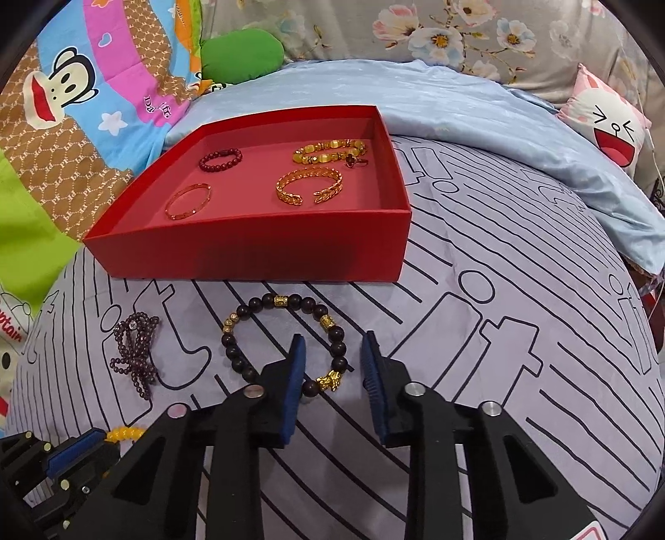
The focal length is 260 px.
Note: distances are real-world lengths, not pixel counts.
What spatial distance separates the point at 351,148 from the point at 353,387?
0.855 feet

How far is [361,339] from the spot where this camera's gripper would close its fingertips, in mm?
14

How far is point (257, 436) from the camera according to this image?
62 millimetres

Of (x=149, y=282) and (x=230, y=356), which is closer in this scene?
(x=230, y=356)

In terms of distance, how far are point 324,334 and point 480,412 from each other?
0.09 metres

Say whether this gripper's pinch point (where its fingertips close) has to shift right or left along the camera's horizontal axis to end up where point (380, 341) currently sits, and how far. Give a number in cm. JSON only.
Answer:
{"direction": "right", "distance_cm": 2.3}

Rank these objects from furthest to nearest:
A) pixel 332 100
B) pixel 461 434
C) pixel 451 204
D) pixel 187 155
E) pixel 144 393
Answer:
1. pixel 332 100
2. pixel 187 155
3. pixel 451 204
4. pixel 144 393
5. pixel 461 434

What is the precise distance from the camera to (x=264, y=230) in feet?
0.39

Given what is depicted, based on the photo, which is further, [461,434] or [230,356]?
[230,356]

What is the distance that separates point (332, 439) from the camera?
99 millimetres

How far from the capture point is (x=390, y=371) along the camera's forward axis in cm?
8.8

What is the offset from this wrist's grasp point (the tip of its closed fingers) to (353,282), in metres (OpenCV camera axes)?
(0.010, -0.035, 0.022)

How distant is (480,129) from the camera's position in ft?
0.85

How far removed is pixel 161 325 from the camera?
13.9 cm

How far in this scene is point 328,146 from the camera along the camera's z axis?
0.28m

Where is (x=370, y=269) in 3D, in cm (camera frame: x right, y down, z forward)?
(2.0, -0.6, 13.9)

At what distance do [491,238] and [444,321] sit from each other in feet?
0.30

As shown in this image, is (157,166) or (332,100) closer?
(157,166)

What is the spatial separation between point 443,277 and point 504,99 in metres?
0.81

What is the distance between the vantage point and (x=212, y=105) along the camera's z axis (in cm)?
40.0

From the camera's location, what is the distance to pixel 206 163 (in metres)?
0.29

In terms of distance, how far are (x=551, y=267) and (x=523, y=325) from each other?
0.07 meters

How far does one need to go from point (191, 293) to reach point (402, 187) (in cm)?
14.5

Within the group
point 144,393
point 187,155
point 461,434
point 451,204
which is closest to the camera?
point 461,434

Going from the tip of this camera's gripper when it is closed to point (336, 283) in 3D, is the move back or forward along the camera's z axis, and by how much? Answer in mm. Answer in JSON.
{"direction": "forward", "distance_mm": 22}

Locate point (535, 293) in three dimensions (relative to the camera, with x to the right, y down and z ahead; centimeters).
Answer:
(13.7, 0.9, 13.6)

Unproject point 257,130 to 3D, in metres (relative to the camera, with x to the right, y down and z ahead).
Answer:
(-0.100, -0.196, 0.287)
